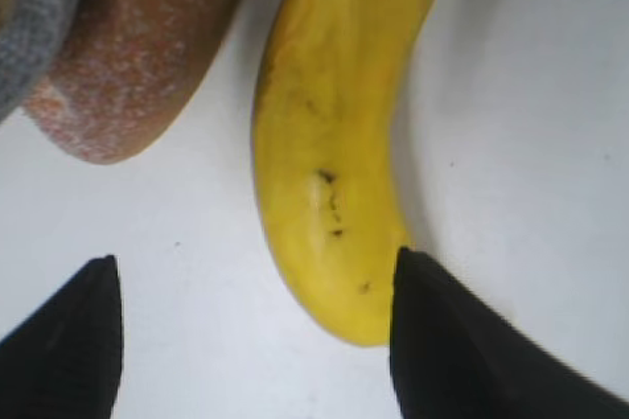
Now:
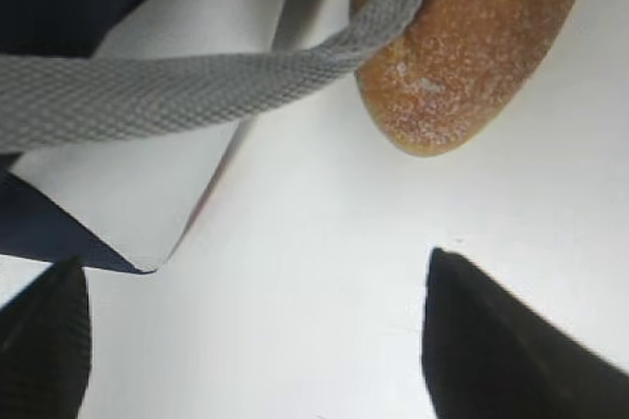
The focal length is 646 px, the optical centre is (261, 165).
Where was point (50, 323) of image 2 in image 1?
on the gripper
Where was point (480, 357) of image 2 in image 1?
on the gripper
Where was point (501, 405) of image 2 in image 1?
on the gripper
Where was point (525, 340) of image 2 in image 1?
on the gripper
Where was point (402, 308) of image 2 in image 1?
[151, 299]
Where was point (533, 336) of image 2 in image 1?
on the gripper
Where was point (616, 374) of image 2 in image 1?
on the gripper
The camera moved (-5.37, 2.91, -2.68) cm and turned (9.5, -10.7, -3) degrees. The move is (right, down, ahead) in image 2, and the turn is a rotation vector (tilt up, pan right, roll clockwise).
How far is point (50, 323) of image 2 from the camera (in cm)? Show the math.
Match in image 1: it moves with the camera, so can't triangulate
Depth by eye ≈ 9.9 cm
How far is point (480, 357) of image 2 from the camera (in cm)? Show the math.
Match in image 1: it moves with the camera, so can't triangulate
Depth by eye ≈ 9.5 cm
